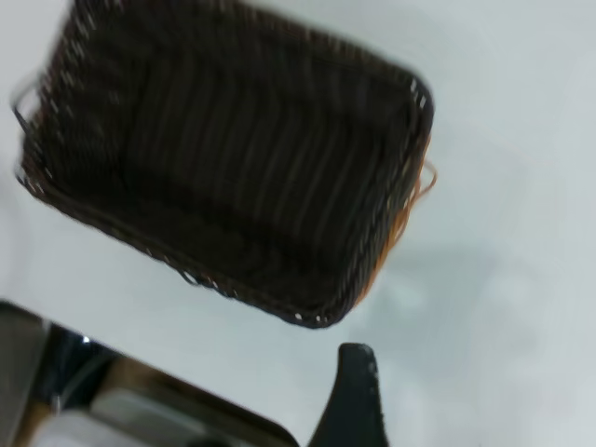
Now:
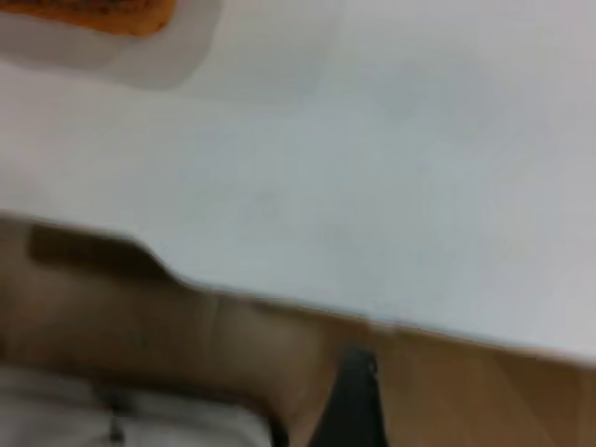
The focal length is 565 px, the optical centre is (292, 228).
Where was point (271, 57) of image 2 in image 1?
[411, 294]
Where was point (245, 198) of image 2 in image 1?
hidden
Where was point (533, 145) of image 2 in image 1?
out of view
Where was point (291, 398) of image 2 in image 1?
out of view
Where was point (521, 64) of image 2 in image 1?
out of view
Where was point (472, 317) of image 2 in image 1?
out of view
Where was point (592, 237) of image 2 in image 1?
out of view
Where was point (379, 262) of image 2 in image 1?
out of view
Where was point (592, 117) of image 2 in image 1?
out of view
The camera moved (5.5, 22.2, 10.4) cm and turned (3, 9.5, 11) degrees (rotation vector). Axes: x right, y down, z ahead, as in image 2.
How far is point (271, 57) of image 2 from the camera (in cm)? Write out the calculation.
In image 1: (411, 294)
Lens distortion: small
Corrected for the turn = (411, 294) rotated by (-3, -9.5, -11) degrees = (330, 308)
Shift in y = 308 − 57 = 251 px
Pixels from centre = 308 − 228 = 80 px
Depth = (focal length × move down − pixels from centre × move ahead) ÷ shift = (565 × 22.2 − 80 × 10.4) ÷ 251 = (12543 − 832) ÷ 251 = 11711 ÷ 251 = 46.7 cm
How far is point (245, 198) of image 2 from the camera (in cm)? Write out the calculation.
In image 1: hidden, so can't triangulate
Depth ≈ 46.0 cm
